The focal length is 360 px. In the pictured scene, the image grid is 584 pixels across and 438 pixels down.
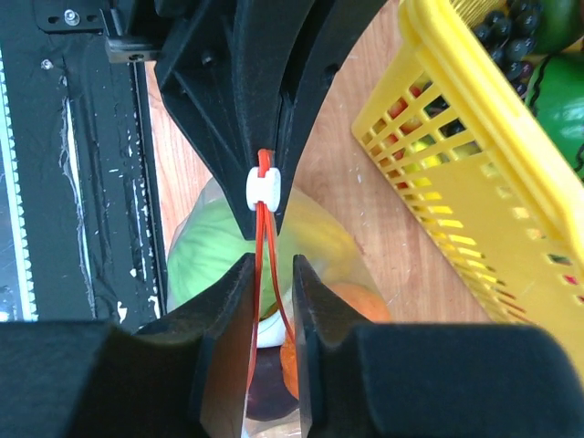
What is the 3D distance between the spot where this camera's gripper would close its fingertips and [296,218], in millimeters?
124

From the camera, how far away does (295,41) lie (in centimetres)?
11.3

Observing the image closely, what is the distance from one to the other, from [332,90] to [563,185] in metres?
0.273

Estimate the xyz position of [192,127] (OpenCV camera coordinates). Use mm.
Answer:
(-43, -40, 160)

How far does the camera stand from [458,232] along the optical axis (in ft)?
0.971

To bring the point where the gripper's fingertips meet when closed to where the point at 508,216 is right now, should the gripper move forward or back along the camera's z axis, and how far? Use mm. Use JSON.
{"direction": "forward", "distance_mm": 59}

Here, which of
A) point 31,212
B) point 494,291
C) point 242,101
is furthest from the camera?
point 31,212

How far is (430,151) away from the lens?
23.9 cm

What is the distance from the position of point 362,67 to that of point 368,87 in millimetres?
22

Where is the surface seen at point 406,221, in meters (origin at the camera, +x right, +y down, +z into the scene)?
(0.129, 0.005, 0.392)

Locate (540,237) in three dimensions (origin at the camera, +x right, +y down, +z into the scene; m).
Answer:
(0.140, 0.012, 0.195)

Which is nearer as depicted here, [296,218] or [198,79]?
[198,79]

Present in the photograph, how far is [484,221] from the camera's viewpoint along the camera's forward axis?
0.242m

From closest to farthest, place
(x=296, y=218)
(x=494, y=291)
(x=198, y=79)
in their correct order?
1. (x=198, y=79)
2. (x=296, y=218)
3. (x=494, y=291)

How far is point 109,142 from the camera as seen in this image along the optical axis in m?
0.355

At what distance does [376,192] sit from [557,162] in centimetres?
24.3

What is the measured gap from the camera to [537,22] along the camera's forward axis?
0.309 m

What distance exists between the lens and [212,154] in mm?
163

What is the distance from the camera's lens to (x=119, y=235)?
1.175ft

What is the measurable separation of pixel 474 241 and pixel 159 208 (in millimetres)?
296

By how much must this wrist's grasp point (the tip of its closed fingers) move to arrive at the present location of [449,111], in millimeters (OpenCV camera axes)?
(92, -76, 39)

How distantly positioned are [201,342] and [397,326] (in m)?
0.039

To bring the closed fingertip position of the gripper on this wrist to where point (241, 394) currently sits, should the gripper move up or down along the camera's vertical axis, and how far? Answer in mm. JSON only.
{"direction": "down", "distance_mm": 32}

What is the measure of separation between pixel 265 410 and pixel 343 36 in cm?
23.7

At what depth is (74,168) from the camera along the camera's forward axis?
0.350 m

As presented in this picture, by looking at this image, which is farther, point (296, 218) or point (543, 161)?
point (296, 218)

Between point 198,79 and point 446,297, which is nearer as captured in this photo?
point 198,79
